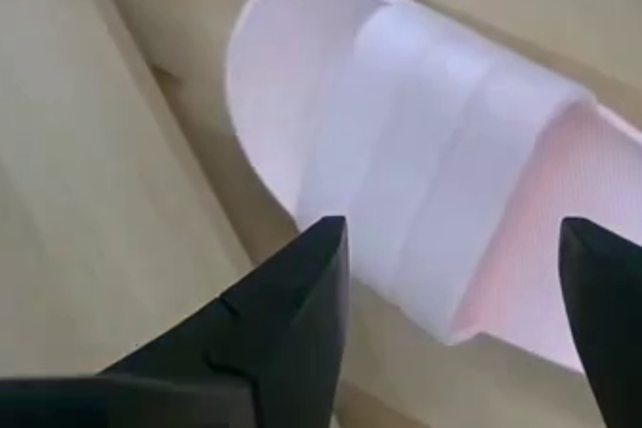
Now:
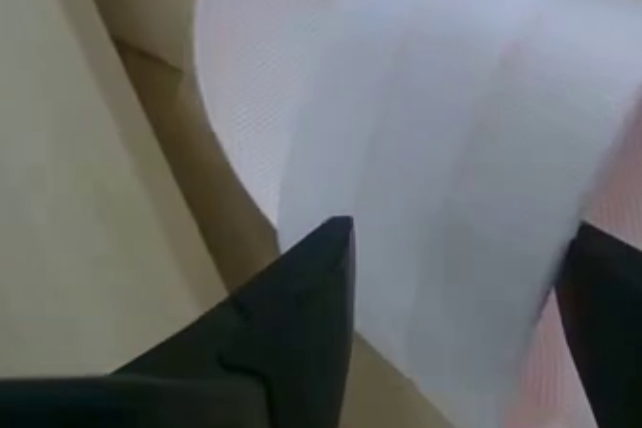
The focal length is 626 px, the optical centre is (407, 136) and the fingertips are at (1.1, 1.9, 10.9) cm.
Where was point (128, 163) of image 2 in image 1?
[172, 156]
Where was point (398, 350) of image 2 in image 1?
[386, 285]
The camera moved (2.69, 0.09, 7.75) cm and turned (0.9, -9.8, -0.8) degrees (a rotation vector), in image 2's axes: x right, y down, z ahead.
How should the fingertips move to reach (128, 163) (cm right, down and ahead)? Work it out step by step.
Same point in image 1: (172, 156)
Lens distortion: small
Corrected for the turn = (172, 156) rotated by (-0.9, 9.8, 0.8) degrees = (287, 162)
Disparity in x = 287 − 128 = 159 px
Pixels from centre = 287 − 407 = -120 px
Depth = (focal length × move right − pixels from centre × move ahead) ÷ disparity = (626 × 2.69 − (-120) × 7.75) ÷ 159 = (1683.94 − (-930)) ÷ 159 = 2613.94 ÷ 159 = 16.4 cm
Right of the camera = (x − centre x) × depth ÷ focal length = (128 − 407) × 16.4 ÷ 626 = -7.3 cm
Down from the camera = (y − centre y) × depth ÷ focal length = (163 − 136) × 16.4 ÷ 626 = 0.7 cm
From the fingertips = (right, down, depth) − fingertips = (-7.3, 0.7, 16.4) − (1.1, 1.9, 10.9) = (-8.4, -1.2, 5.5) cm
Would the fingertips close on that exact spot? no
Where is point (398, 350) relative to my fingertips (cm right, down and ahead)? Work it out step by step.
Same point in image 1: (386, 285)
Lens distortion: small
Corrected for the turn = (386, 285) rotated by (-0.9, 9.8, 0.8) degrees = (492, 297)
Disparity in x = 492 − 398 = 94 px
Pixels from centre = 492 − 407 = 85 px
Depth = (focal length × move right − pixels from centre × move ahead) ÷ disparity = (626 × 2.69 − 85 × 7.75) ÷ 94 = (1683.94 − 658.75) ÷ 94 = 1025.19 ÷ 94 = 10.9 cm
Right of the camera = (x − centre x) × depth ÷ focal length = (398 − 407) × 10.9 ÷ 626 = -0.2 cm
Down from the camera = (y − centre y) × depth ÷ focal length = (350 − 136) × 10.9 ÷ 626 = 3.7 cm
From the fingertips = (right, down, depth) − fingertips = (-0.2, 3.7, 10.9) − (1.1, 1.9, 10.9) = (-1.3, 1.8, 0.0) cm
Would the fingertips close on that exact spot? maybe
